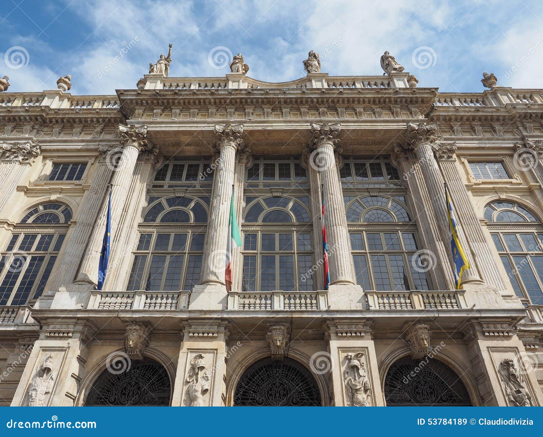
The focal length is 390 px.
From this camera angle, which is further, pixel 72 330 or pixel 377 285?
pixel 377 285

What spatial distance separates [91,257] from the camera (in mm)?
17953

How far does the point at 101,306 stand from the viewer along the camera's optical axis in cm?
1619

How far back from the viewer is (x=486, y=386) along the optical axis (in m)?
14.5

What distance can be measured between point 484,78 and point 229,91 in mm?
18855

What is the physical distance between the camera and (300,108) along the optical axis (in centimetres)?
2412

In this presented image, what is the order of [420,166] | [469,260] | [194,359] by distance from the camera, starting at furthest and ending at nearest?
[420,166]
[469,260]
[194,359]

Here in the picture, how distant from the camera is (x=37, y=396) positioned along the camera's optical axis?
1365 cm

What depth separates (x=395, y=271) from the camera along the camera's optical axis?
1941cm

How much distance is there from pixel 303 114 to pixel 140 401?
17.5m

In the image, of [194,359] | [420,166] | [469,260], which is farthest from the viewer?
[420,166]

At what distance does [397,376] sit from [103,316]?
1194 cm

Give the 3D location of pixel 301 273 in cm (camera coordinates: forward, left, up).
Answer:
(1936, -146, -270)

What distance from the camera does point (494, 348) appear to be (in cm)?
1489

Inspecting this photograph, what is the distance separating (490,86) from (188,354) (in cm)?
2694

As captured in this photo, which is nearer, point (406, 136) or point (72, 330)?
point (72, 330)

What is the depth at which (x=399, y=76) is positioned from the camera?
25469 mm

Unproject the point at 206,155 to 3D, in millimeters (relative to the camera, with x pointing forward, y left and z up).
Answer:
(24688, 4097, 3948)

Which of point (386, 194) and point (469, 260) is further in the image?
point (386, 194)

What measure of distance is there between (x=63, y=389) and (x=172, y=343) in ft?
13.4

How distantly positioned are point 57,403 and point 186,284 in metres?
7.10

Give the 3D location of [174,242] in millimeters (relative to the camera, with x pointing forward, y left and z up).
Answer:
(20750, 5090, -1279)

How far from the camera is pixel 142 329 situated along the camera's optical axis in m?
15.6
